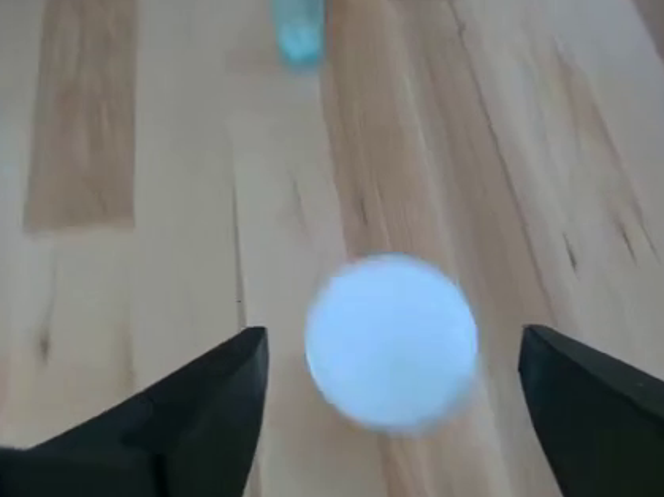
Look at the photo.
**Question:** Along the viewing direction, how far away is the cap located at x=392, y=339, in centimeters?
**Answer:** 13.0 cm

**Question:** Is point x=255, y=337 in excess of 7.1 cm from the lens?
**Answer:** Yes

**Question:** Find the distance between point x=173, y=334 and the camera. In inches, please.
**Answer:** 7.8 in

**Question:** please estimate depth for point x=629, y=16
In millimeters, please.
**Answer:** 268 mm

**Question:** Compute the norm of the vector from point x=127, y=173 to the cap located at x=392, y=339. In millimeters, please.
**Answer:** 154 mm

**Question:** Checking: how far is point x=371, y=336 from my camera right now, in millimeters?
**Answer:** 130 mm

